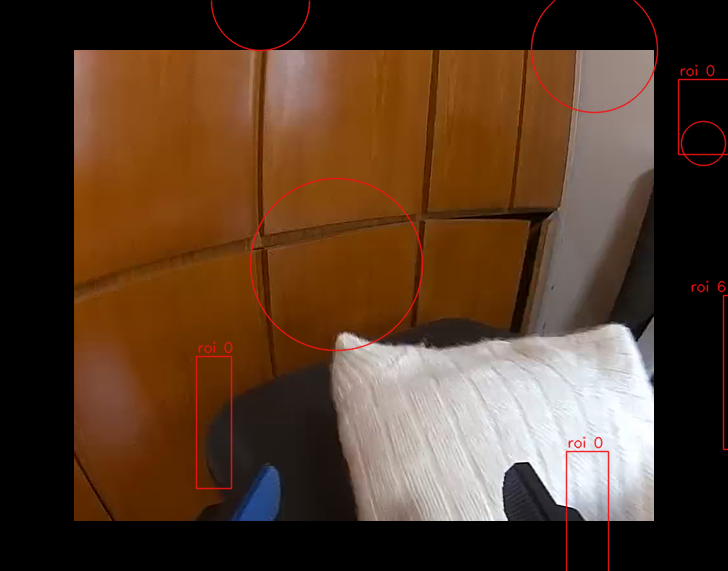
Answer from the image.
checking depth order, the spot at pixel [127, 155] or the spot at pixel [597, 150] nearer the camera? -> The spot at pixel [127, 155] is closer.
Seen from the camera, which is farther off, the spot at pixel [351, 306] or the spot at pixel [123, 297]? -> The spot at pixel [351, 306], by depth.
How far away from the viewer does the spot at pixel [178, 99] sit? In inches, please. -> 19.5 in from the camera.
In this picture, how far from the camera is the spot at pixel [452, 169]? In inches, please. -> Around 36.3 in.
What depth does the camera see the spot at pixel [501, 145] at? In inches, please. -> Around 39.9 in.
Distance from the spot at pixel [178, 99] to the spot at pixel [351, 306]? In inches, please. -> ~20.8 in
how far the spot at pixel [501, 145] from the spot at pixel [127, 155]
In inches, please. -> Roughly 35.9 in.
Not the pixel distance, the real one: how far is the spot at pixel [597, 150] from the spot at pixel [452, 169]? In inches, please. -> Looks like 27.9 in.
